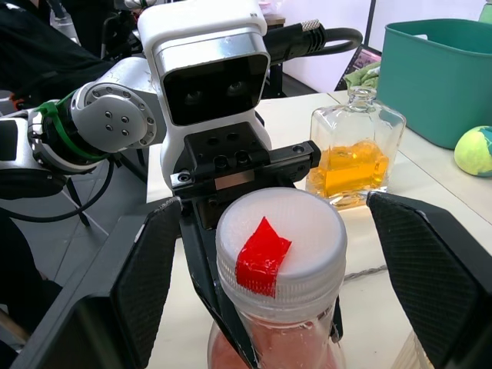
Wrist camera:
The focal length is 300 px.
1. Can I get the width of the round white ribbed screw cap at (280, 238)? No need to be exact. Tell me briefly.
About 3 cm across.
2. Find the depth of the round white ribbed screw cap at (280, 238). No need to be exact. Tell me briefly.
It's about 8 cm away.
